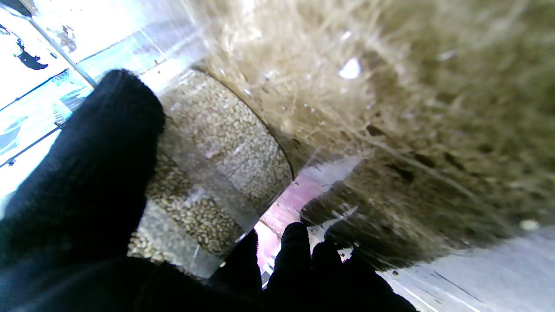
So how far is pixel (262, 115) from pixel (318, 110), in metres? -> 0.031 metres.
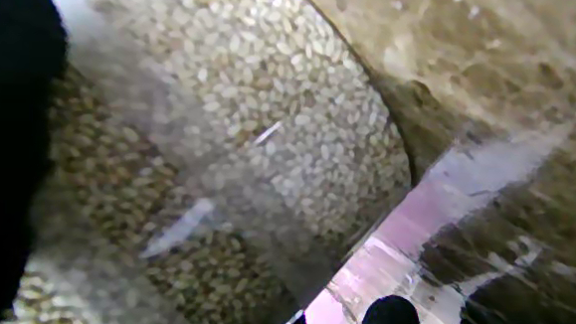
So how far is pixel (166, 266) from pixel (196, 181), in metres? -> 0.014 metres.
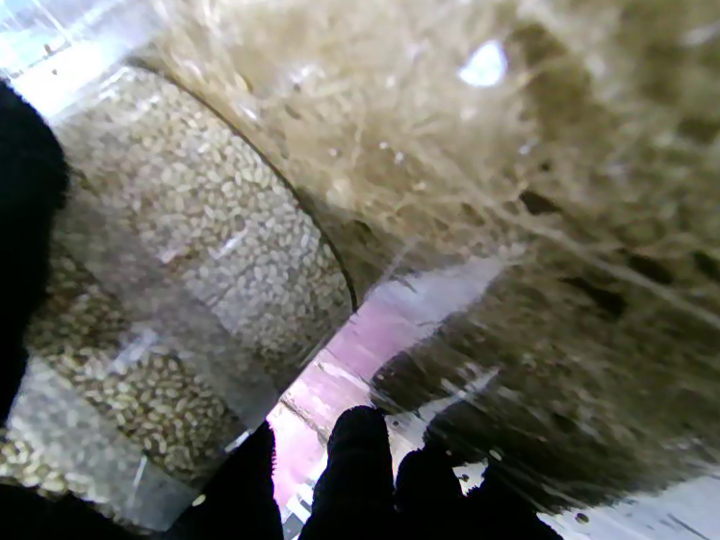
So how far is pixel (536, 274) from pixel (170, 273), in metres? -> 0.057 metres.
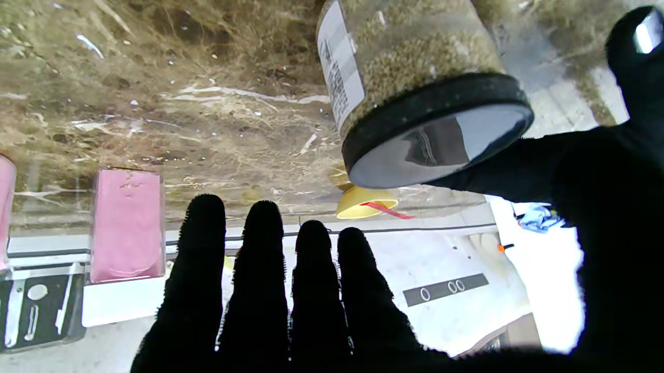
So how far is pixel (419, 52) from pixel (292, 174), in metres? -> 0.257 metres.
